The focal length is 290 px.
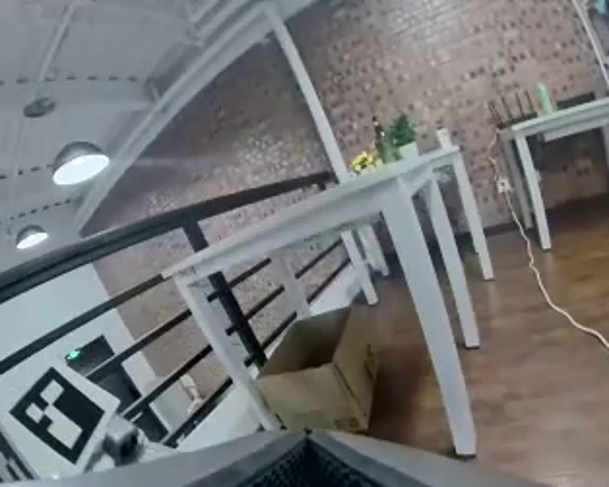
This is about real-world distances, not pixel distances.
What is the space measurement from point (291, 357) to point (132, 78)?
3385 millimetres

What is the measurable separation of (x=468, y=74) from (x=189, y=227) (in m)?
2.06

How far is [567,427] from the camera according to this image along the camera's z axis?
49.1cm

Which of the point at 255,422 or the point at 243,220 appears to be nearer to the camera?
the point at 255,422

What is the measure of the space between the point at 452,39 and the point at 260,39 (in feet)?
5.14

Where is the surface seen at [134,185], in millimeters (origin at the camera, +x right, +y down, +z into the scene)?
(-2296, -840, 3732)

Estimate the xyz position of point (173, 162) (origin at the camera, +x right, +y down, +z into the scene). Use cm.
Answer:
(-151.5, -97.5, 328.6)

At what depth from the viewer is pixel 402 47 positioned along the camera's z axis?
6.393 feet

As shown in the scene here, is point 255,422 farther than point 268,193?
No

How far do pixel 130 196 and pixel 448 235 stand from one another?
417.5cm

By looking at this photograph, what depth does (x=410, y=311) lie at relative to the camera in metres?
1.50

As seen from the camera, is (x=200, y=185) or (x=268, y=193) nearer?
(x=268, y=193)

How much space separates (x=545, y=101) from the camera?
4.889 ft

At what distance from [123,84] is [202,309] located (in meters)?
3.09

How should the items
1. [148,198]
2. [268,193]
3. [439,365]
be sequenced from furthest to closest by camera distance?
[148,198], [268,193], [439,365]

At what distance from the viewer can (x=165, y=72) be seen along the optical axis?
299.2cm

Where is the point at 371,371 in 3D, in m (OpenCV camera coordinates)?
(0.259, 0.489, 1.042)

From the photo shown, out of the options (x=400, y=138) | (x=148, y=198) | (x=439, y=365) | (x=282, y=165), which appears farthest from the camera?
(x=148, y=198)

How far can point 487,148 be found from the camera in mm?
1887

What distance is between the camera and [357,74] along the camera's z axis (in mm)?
2155

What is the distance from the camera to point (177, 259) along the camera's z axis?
12.288ft

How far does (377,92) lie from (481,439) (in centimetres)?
227.1

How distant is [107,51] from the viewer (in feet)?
7.39
